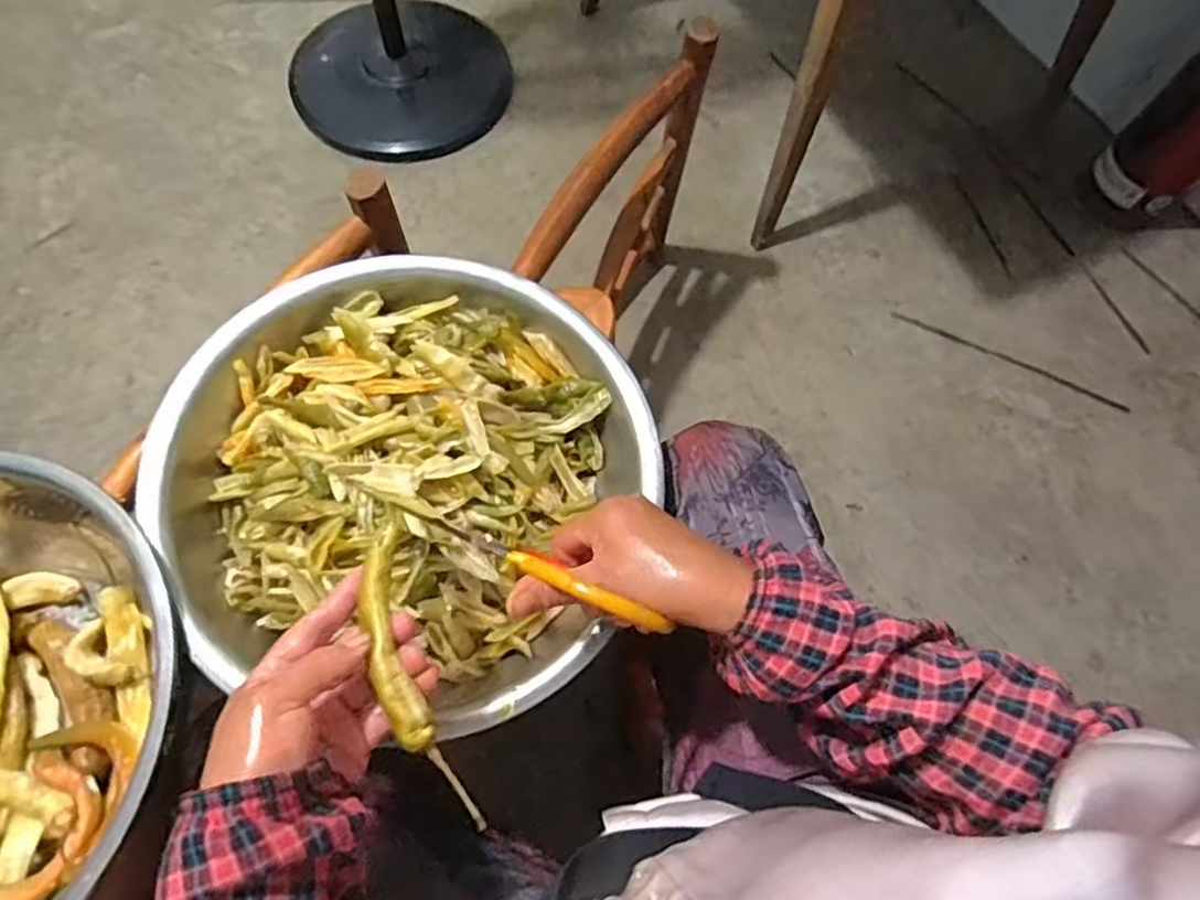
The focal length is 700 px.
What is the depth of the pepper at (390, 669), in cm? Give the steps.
Endpoints: (390, 515), (481, 830)
Physical span ≈ 17.6 cm
Span in the image = √((481 − 390)² + (830 − 515)²) = 328 px
Depth = focal length × physical span / span in the image = 700 × 17.6 / 328 = 37.6 cm
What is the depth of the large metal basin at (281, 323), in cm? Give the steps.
Endpoints: (134, 495), (664, 495)
Physical span ≈ 40.3 cm
Span in the image = 664 − 134 = 530 px
Depth = focal length × physical span / span in the image = 700 × 40.3 / 530 = 53.2 cm
